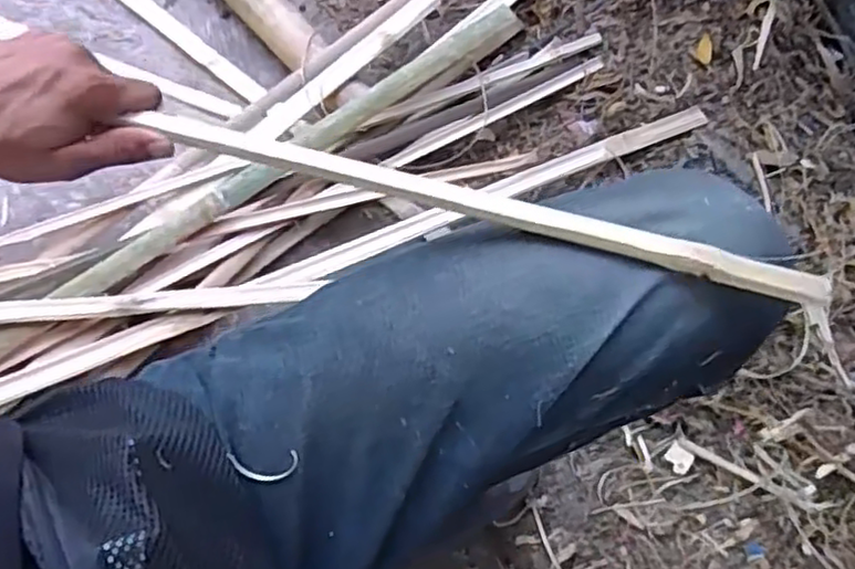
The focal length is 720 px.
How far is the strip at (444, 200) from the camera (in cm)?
40.2
